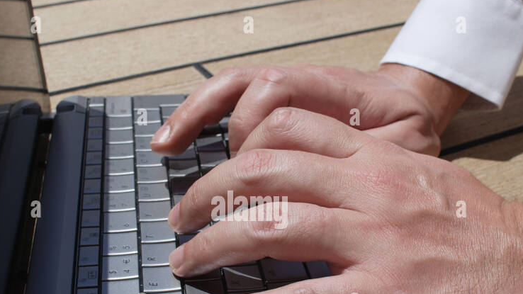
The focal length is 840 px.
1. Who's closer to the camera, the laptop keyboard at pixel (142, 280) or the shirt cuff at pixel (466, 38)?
laptop keyboard
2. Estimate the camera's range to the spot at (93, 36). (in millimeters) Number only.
752
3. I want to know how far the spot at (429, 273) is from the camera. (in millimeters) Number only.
415
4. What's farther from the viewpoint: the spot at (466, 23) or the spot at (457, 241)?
spot at (466, 23)
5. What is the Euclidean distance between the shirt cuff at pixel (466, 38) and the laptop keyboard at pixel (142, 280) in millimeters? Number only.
326
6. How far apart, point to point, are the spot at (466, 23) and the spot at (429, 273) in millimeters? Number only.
271
